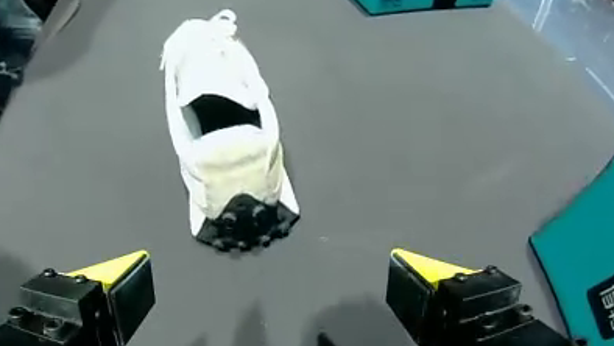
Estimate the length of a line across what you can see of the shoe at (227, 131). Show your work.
True size: about 7.7 cm
Endpoints: (173, 145), (276, 120)
Size in pixels = sqrt((276 - 173)^2 + (145 - 120)^2) = 106 px
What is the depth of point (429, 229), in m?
0.27
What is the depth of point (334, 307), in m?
0.23
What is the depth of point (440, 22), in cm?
47.6
